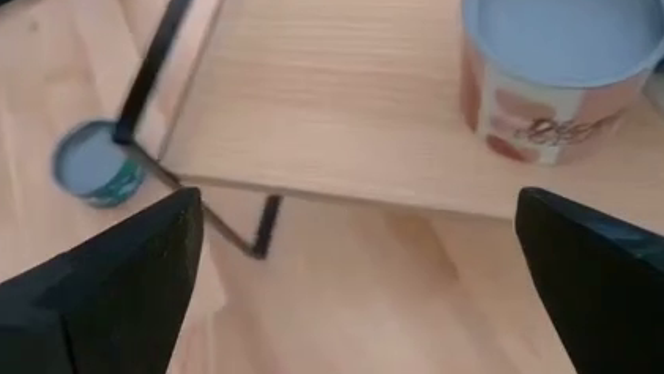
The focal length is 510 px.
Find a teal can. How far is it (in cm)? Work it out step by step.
Pixel: (96, 172)
Edge pixels: (70, 131), (118, 203)
Apparent span = sqrt((118 - 70)^2 + (203 - 131)^2) = 87 px
Real span: about 7.0 cm
Depth = focal length * real span / apparent span = 510 * 7.0 / 87 = 41.0 cm
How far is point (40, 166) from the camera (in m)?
0.43
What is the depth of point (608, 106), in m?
0.16
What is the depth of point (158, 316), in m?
0.08
